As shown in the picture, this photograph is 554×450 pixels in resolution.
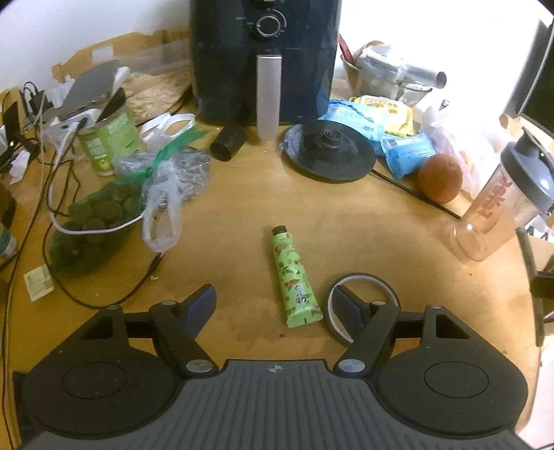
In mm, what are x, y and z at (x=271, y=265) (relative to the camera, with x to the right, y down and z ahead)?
(-5, 30, 200)

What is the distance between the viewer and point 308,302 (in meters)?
0.170

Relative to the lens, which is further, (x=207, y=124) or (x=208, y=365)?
(x=207, y=124)

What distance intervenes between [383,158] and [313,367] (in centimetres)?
32.6

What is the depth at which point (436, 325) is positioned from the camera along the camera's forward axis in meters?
0.071

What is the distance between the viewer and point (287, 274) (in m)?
0.184

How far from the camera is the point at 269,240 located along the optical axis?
8.41 inches

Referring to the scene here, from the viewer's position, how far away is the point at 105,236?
193 millimetres

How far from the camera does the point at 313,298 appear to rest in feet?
0.573

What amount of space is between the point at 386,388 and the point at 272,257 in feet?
0.545

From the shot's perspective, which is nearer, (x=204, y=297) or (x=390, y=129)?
(x=204, y=297)

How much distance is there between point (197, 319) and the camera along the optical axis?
0.099m

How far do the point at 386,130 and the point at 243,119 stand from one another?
0.233 metres

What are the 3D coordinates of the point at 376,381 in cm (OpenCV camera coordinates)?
(3.0, 4.5, 4.8)

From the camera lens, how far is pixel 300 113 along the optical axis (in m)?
0.302

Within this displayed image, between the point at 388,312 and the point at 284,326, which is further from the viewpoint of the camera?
the point at 284,326

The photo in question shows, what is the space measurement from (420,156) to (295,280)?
0.262 meters
